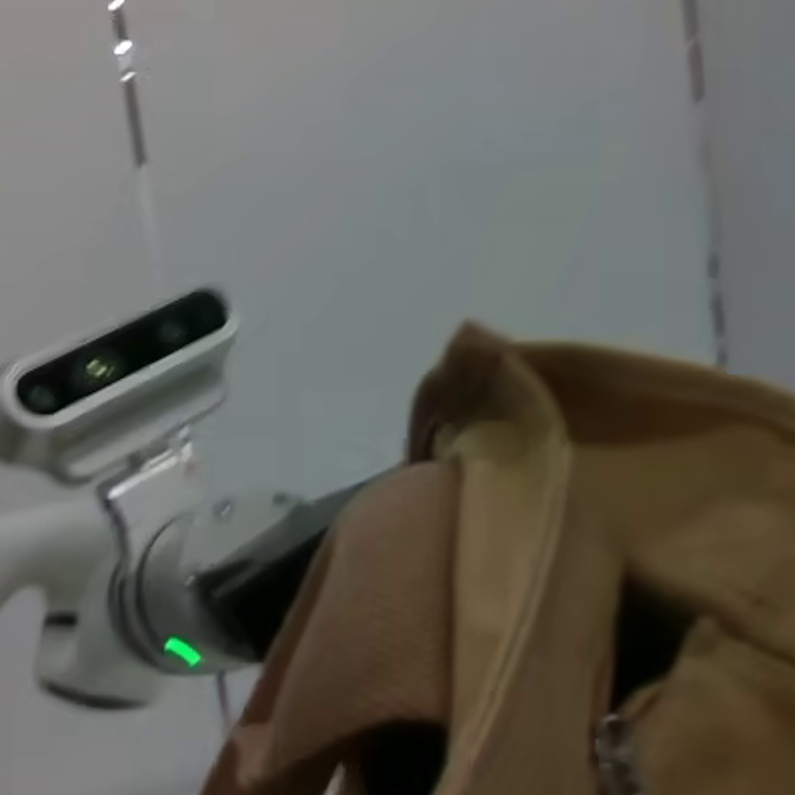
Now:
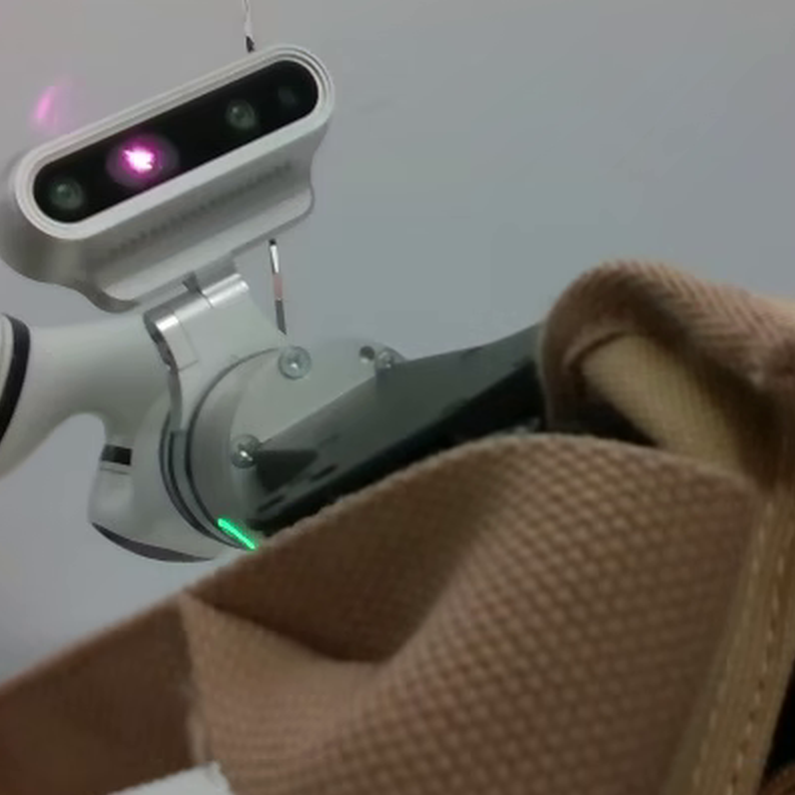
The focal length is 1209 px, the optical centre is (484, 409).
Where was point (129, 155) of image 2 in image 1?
[87, 363]
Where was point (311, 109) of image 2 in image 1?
[223, 323]
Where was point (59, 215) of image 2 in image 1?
[35, 410]
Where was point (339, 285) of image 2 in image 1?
[242, 470]
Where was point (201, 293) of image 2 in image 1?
[141, 467]
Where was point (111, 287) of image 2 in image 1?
[73, 464]
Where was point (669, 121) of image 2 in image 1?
[527, 313]
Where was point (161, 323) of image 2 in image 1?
[111, 492]
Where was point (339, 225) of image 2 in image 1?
[240, 417]
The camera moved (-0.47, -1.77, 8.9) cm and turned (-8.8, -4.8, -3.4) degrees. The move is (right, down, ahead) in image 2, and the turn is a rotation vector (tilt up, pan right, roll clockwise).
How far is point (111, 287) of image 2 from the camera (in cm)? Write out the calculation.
In image 1: (73, 464)
Lens distortion: small
Without the rotation = (73, 464) rotated by (8.8, 4.8, 3.4) degrees = (184, 258)
Parallax in x = 184 - 111 = 73 px
Pixels from centre = 184 - 484 = -300 px
Depth = (focal length * move right - pixels from centre * move ahead) / parallax = (1209 * (-0.47) - (-300) * 8.9) / 73 = (-568.23 - (-2670)) / 73 = 2101.77 / 73 = 28.8 cm
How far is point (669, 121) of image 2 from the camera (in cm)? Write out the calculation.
In image 1: (527, 313)
Lens distortion: small
Without the rotation = (527, 313) rotated by (8.8, 4.8, 3.4) degrees = (643, 127)
Parallax in x = 643 - 669 = -26 px
Pixels from centre = 643 - 484 = 159 px
Depth = (focal length * move right - pixels from centre * move ahead) / parallax = (1209 * (-0.47) - 159 * 8.9) / (-26) = (-568.23 - 1415.1) / (-26) = -1983.33 / (-26) = 76.3 cm
